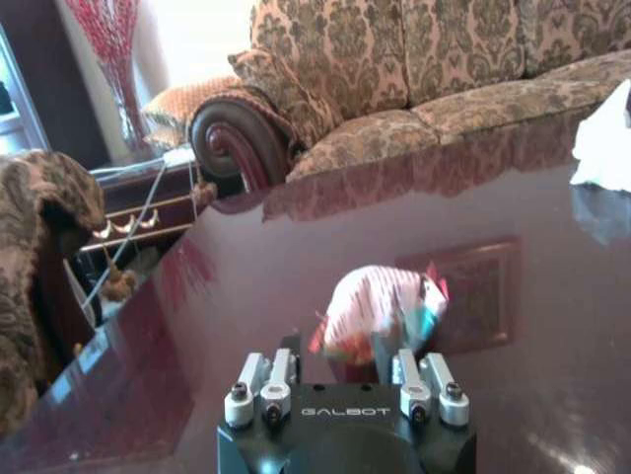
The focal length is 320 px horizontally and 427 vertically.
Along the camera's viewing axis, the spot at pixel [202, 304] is 370 mm out.
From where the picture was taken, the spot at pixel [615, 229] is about 299 mm away.
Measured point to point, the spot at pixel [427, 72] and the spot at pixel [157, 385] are 1532 mm apart.
